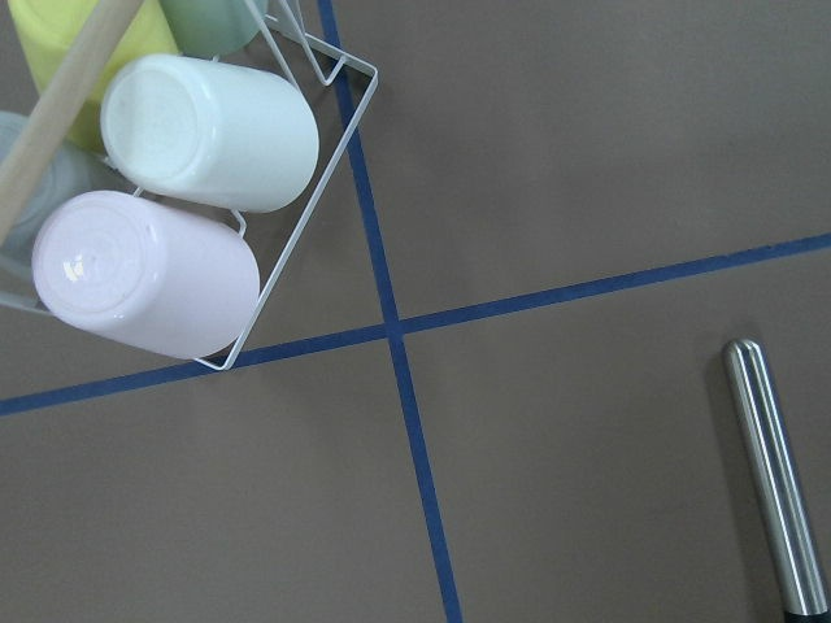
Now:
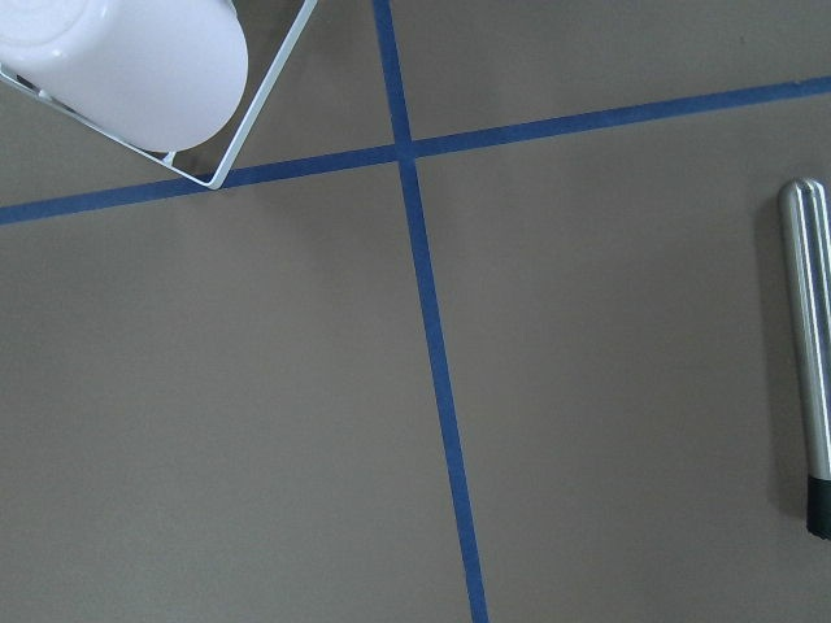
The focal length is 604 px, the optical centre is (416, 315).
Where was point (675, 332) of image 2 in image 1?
[645, 480]
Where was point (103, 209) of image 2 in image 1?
[125, 392]
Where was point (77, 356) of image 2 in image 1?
[96, 530]
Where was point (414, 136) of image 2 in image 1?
[401, 316]
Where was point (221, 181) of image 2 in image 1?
[232, 363]
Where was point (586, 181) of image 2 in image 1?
[553, 347]
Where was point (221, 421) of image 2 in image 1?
[230, 586]
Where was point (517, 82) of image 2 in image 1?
[487, 267]
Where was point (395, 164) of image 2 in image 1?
[385, 340]
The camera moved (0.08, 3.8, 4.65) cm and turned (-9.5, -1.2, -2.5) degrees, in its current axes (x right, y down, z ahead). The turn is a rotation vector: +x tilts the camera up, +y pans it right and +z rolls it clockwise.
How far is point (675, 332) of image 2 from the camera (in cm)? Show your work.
Match in image 1: (645, 480)
Lens distortion: small
Without the rotation = (645, 480) rotated by (9.5, 1.2, 2.5) degrees = (647, 387)
Parallax in y = 387 − 332 = 55 px
Pixels from centre = 387 − 315 = 72 px
Depth = (focal length × move down − pixels from centre × move ahead) / parallax = (604 × 3.8 − 72 × 4.65) / 55 = (2295.2 − 334.8) / 55 = 1960.4 / 55 = 35.6 cm
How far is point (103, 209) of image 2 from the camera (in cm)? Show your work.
Match in image 1: (125, 392)
Lens distortion: small
Without the rotation = (125, 392) rotated by (9.5, 1.2, 2.5) degrees = (141, 279)
Parallax in y = 279 − 209 = 70 px
Pixels from centre = 279 − 315 = -36 px
Depth = (focal length × move down − pixels from centre × move ahead) / parallax = (604 × 3.8 − (-36) × 4.65) / 70 = (2295.2 − (-167.4)) / 70 = 2462.6 / 70 = 35.2 cm
